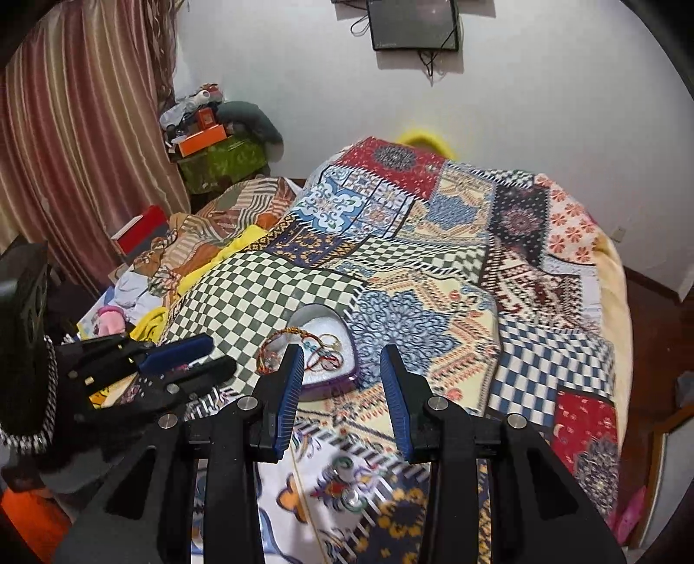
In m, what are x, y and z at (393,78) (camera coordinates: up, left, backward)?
(1.006, -0.266, -0.990)

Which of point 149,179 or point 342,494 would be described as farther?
point 149,179

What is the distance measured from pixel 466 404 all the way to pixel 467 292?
0.147 meters

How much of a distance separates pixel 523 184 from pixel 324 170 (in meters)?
0.493

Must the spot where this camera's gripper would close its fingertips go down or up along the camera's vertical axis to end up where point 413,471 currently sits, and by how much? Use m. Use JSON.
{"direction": "down", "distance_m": 0.105}

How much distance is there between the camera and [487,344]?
22.9 cm

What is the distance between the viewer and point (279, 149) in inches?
62.54

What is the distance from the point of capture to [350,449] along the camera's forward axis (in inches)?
7.21

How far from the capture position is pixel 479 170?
0.567 metres

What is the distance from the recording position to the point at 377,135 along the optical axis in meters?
1.264

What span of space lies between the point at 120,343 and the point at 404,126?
1.418 meters

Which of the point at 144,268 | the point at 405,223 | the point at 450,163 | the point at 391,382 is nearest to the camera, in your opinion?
the point at 391,382

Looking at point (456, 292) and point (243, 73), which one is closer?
point (456, 292)

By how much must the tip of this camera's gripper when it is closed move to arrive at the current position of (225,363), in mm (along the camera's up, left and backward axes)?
(-12, 72, -25)

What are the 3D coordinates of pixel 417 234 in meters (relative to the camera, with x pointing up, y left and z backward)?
(0.099, -0.151, -0.487)

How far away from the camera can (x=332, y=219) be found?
0.510 meters

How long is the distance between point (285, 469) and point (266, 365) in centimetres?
10.5

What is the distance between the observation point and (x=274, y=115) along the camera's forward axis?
140.7cm

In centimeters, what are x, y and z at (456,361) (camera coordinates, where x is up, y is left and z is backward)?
(-6.8, -10.8, -22.3)

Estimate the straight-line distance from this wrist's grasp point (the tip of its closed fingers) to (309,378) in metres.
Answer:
0.115

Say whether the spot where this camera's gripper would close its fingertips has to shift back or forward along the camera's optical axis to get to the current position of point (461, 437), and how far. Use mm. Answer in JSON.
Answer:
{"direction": "back", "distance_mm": 69}

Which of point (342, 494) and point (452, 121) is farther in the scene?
point (452, 121)

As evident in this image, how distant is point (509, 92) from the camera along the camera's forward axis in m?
0.768

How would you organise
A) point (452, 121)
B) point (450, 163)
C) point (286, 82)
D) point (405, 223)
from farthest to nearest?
point (286, 82) > point (452, 121) > point (450, 163) > point (405, 223)

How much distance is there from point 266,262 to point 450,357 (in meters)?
0.271

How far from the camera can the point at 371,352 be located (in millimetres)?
275

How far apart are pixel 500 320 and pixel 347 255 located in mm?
244
